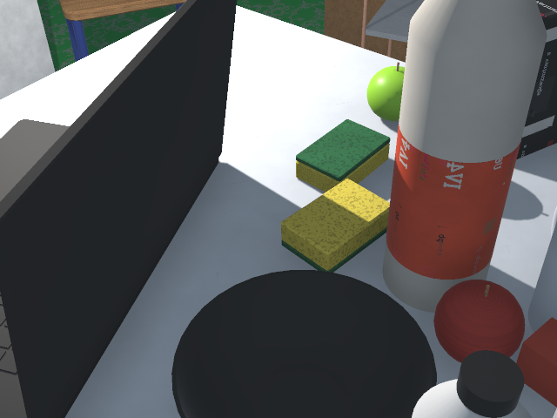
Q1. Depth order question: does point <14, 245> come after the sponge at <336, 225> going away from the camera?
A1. No.

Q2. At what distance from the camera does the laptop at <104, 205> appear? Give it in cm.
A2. 46.1

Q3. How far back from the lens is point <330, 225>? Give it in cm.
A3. 62.1

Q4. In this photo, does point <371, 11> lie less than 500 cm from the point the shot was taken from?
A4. Yes.

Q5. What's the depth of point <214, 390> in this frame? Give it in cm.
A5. 50.8

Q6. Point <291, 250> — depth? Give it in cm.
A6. 63.6

